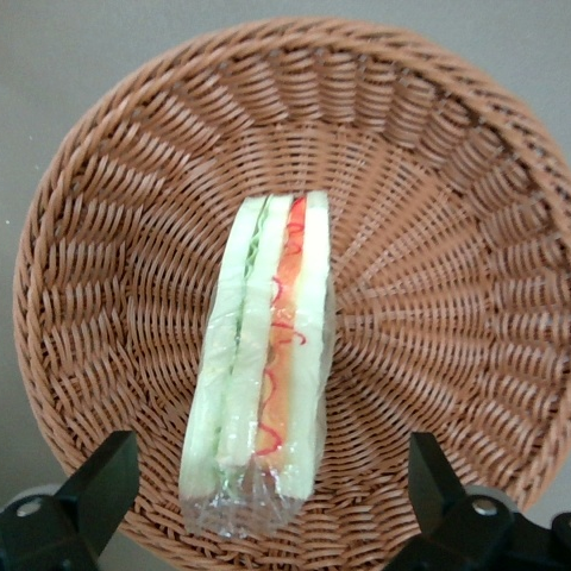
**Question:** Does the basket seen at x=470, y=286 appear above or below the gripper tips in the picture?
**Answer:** above

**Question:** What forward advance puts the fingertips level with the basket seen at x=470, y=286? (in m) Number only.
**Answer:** 0.108

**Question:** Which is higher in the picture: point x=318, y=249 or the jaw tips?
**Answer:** point x=318, y=249

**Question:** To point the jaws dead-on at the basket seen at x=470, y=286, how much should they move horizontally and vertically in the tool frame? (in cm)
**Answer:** 10.4 to the right, 3.8 up

